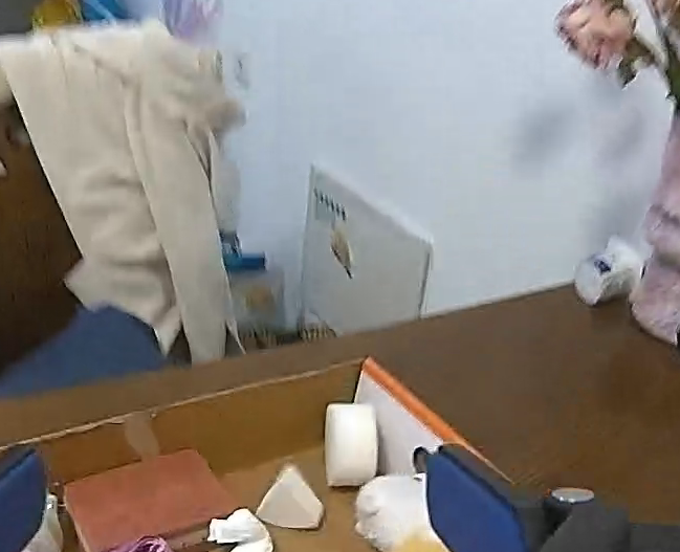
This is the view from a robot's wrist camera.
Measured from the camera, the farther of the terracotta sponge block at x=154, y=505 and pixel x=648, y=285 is pixel x=648, y=285.
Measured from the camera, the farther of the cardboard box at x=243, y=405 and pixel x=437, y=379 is pixel x=437, y=379.
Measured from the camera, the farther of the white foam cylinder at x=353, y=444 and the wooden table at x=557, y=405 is the wooden table.
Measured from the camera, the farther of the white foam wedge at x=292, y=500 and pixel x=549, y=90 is pixel x=549, y=90.
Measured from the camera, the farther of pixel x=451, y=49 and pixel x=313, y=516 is pixel x=451, y=49.
